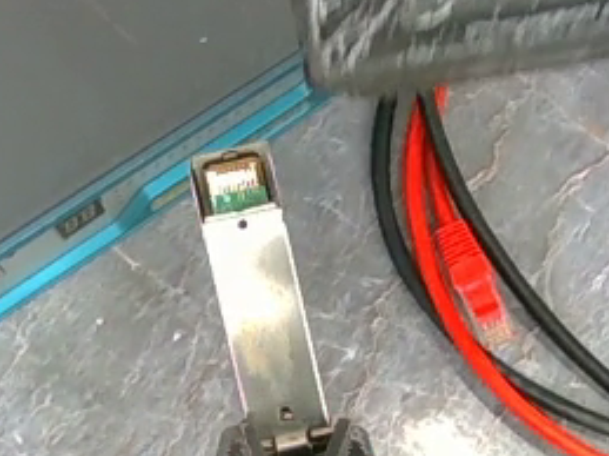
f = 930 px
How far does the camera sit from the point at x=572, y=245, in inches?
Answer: 12.5 in
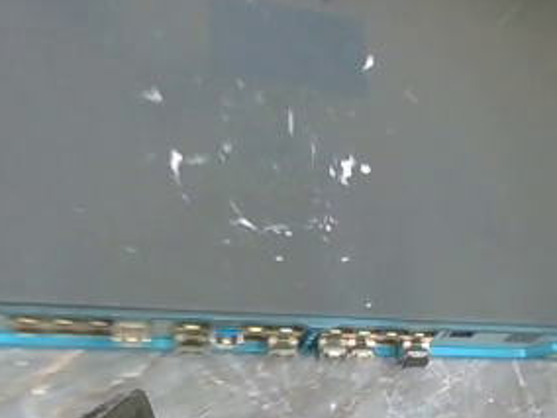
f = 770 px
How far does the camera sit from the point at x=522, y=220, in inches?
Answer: 15.4 in
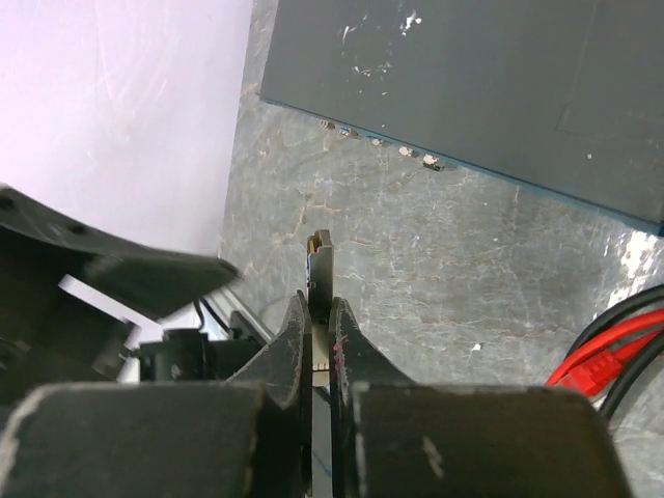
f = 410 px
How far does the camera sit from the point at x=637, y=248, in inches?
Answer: 7.8 in
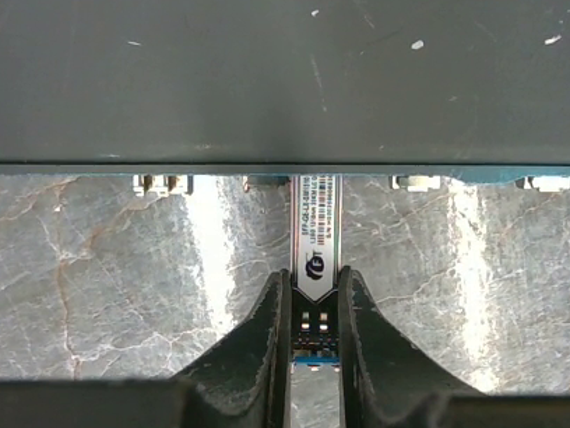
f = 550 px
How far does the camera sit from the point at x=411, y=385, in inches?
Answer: 2.9 in
